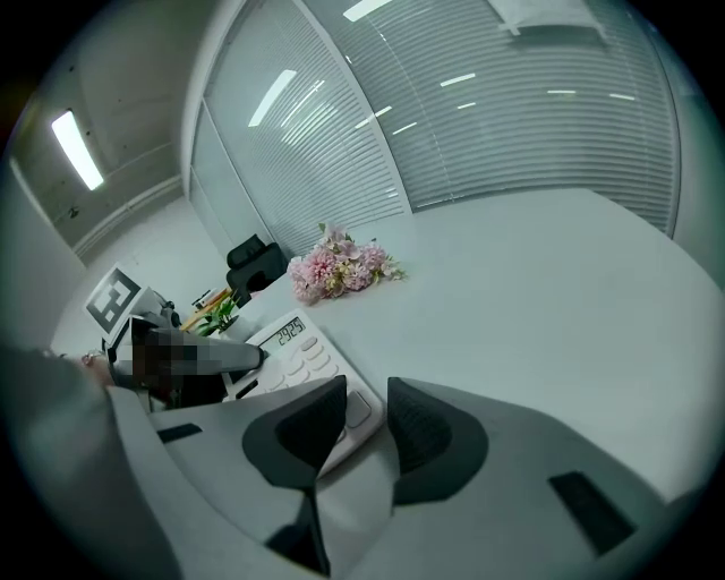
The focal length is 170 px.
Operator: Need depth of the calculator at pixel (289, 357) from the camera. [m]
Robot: Depth: 0.150 m.
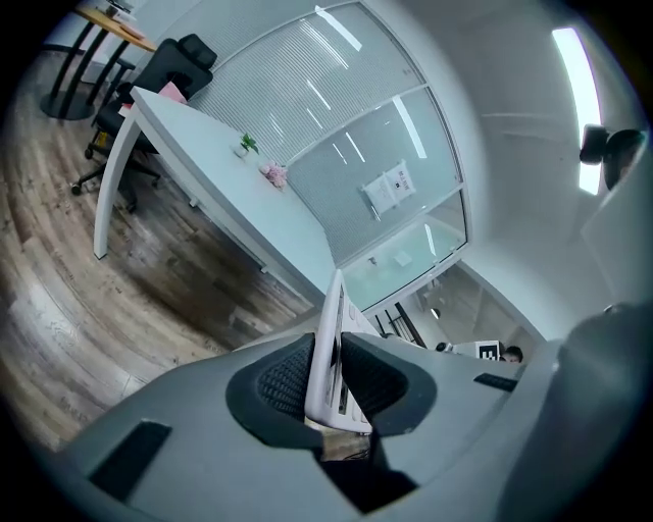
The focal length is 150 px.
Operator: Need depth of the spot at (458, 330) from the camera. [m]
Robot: Depth: 4.431 m.
